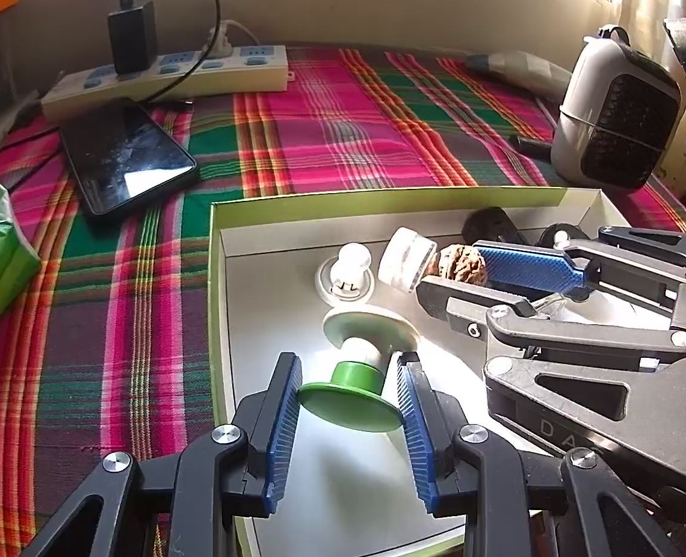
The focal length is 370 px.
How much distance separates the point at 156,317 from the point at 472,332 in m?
0.135

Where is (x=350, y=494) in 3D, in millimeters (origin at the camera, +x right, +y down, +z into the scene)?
(2, 78, 118)

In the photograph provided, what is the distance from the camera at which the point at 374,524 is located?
0.111 meters

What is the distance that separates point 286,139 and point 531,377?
0.746ft

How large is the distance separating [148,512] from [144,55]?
1.181ft

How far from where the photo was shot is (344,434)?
5.21 inches

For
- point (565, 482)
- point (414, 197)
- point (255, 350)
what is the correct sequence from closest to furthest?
point (565, 482) < point (255, 350) < point (414, 197)

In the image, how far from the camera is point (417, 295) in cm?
16.0

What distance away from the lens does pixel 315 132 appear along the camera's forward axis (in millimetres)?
261

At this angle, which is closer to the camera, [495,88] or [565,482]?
[565,482]

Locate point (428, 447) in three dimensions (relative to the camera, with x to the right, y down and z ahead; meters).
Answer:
(0.019, 0.038, 0.076)

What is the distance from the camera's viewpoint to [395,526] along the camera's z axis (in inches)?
4.38

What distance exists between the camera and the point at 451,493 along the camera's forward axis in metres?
0.065

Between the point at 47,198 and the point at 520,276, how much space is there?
0.961 ft

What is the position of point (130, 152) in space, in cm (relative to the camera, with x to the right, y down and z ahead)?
(-14.7, -8.6, 21.5)

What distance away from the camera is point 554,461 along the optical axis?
69 mm

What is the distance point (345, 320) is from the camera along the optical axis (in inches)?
4.58

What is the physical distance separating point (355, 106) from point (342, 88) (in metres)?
0.043

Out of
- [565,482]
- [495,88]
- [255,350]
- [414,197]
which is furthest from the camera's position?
[495,88]

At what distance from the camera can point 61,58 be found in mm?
311

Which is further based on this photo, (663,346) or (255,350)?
(255,350)

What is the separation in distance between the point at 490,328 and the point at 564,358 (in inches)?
1.10

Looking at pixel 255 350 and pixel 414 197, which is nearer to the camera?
pixel 255 350
